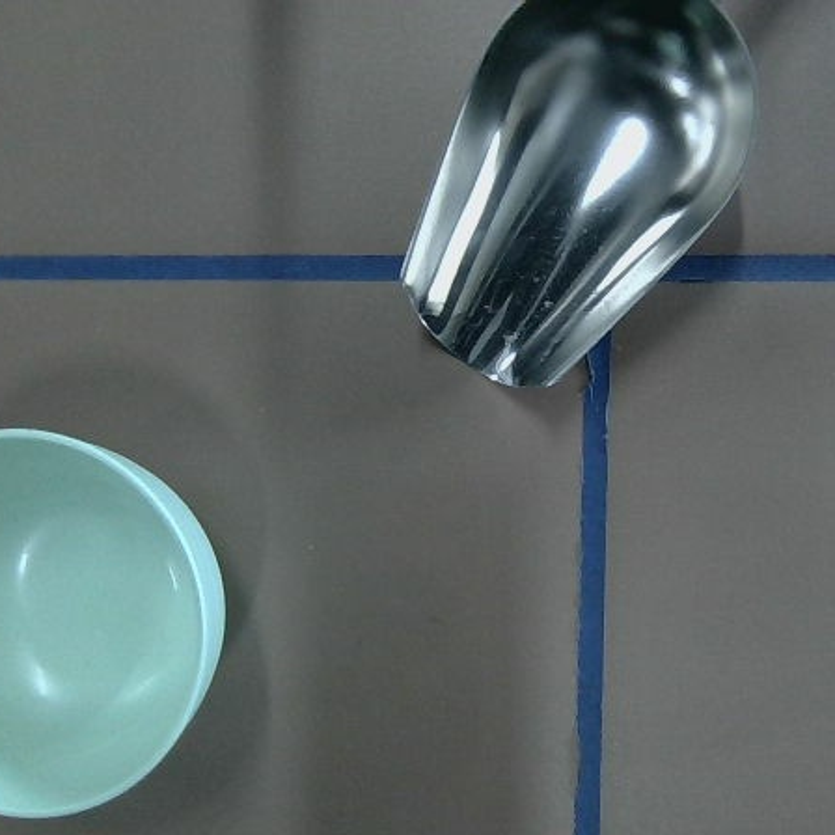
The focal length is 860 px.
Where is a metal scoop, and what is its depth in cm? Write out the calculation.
Location: (578, 187)
Opposite edges: (453, 131), (702, 231)
Apparent size = √((702 − 453)² + (231 − 131)²) = 268 px
Real size ≈ 9.4 cm
Depth = focal length × real size / apparent size = 860 × 9.4 / 268 = 30.2 cm
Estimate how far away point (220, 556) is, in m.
0.35
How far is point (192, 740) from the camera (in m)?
0.36
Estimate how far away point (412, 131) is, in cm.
33.7
